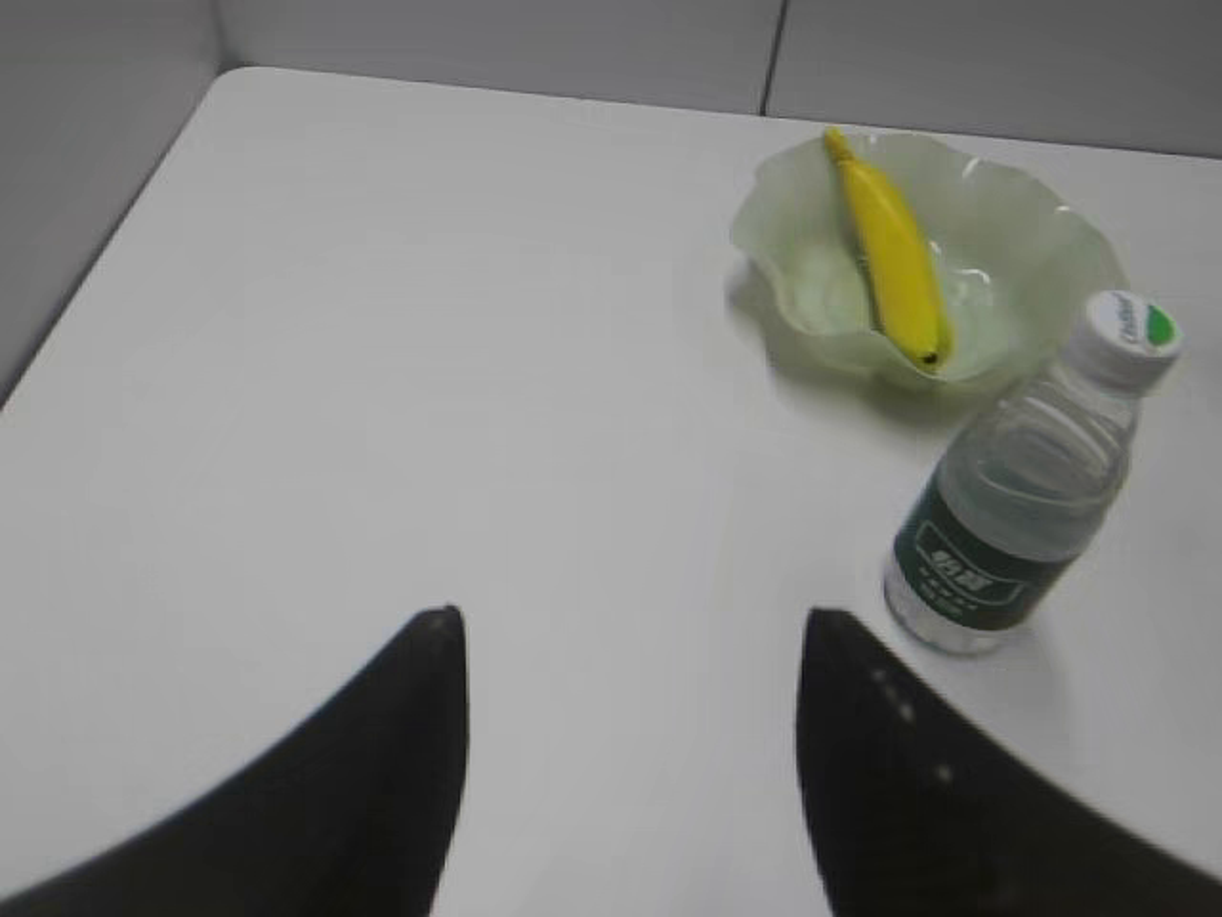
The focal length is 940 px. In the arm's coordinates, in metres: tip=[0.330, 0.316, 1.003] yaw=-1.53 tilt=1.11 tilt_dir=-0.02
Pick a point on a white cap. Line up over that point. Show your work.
White cap: pixel (1127, 342)
Where the gripper would land: below the image
Offset right in the image: about 0.163 m
Offset up in the image: about 0.159 m
Image right, in the arm's axes = (cos(yaw), sin(yaw)) = (cos(-1.53), sin(-1.53)) = (0.041, -0.999)
Image up, in the arm's axes = (-sin(yaw), cos(yaw)) = (0.999, 0.041)
Move = offset right * image right + offset up * image up = 0.163 * (0.041, -0.999) + 0.159 * (0.999, 0.041) = (0.166, -0.156) m
New position = tip + move = (0.330, 0.316) + (0.166, -0.156) = (0.496, 0.160) m
Length of the move = sqrt(0.166^2 + (-0.156)^2) = 0.228 m
Lined up before moving (within 0.02 m)? 0.228 >= 0.02, so no
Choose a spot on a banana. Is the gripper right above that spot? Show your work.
Banana: pixel (909, 314)
Where the gripper would land: below the image
Offset right in the image: about 0.172 m
Offset up in the image: about 0.310 m
Image right, in the arm's axes = (cos(yaw), sin(yaw)) = (cos(-1.53), sin(-1.53)) = (0.041, -0.999)
Image up, in the arm's axes = (-sin(yaw), cos(yaw)) = (0.999, 0.041)
Move = offset right * image right + offset up * image up = 0.172 * (0.041, -0.999) + 0.310 * (0.999, 0.041) = (0.317, -0.159) m
New position = tip + move = (0.330, 0.316) + (0.317, -0.159) = (0.647, 0.157) m
Length of the move = sqrt(0.317^2 + (-0.159)^2) = 0.355 m
Lined up (within 0.02 m)? 0.355 >= 0.02, so no
